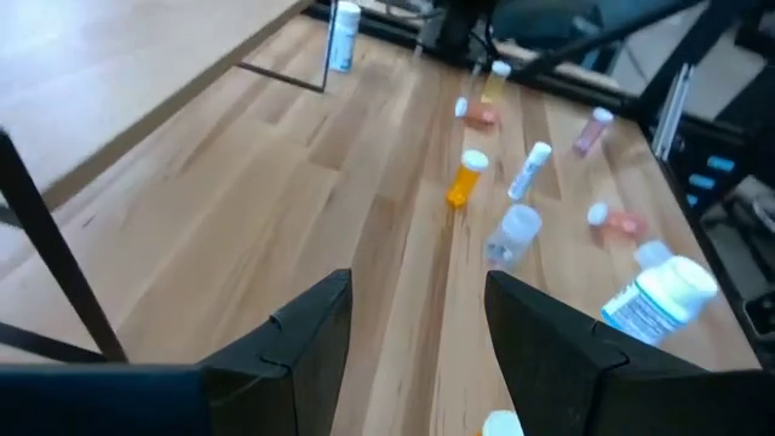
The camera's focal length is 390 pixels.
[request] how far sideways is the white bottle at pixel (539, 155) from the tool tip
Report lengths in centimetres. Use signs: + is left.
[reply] -14.8
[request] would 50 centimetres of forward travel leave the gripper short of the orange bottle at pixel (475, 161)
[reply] no
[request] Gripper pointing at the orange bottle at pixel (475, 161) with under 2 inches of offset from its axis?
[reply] no
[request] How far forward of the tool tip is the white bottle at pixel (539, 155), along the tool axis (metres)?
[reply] 0.322
